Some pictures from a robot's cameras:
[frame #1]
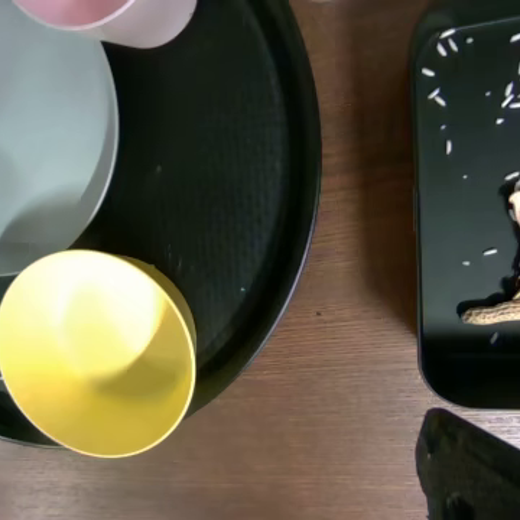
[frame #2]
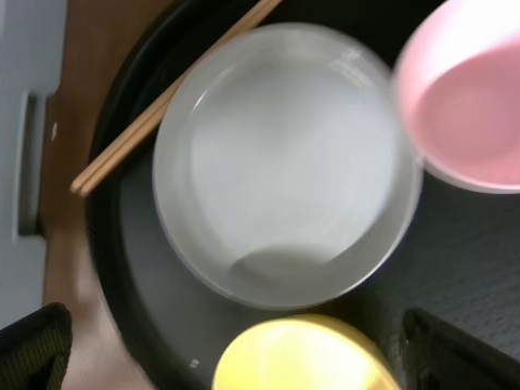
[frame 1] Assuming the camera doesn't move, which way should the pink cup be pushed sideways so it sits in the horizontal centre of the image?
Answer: right
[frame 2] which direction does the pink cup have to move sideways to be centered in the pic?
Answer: left
